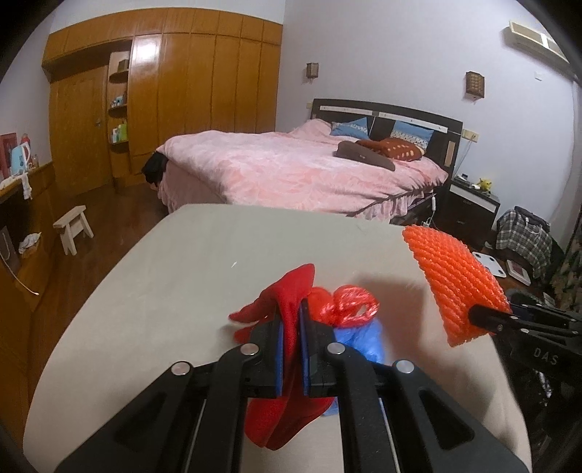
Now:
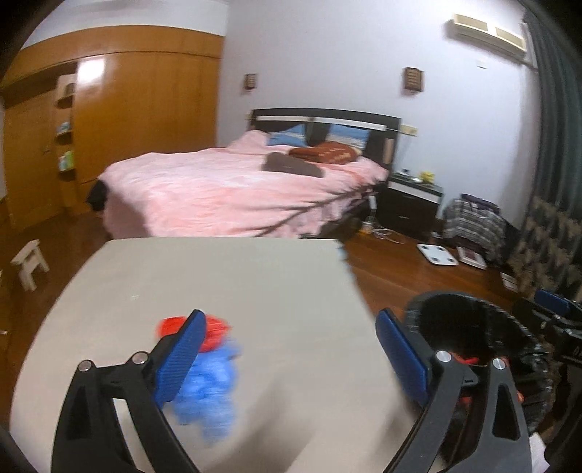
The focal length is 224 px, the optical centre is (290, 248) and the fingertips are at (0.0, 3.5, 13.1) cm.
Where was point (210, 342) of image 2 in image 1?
[358, 317]
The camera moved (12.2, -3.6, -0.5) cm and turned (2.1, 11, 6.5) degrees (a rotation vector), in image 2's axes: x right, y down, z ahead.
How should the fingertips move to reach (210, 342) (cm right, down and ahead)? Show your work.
In image 1: (358, 317)
Lens distortion: too large to triangulate
Depth by eye ≈ 20.9 cm
Right of the camera ≈ -8.5 cm
Down from the camera ≈ 9.9 cm
Offset = (right, down, depth) - fingertips = (-8.5, 9.9, 20.9) - (0.0, 3.5, 13.1) = (-8.5, 6.4, 7.8) cm
If I closed now, would that point be between the fingertips? no
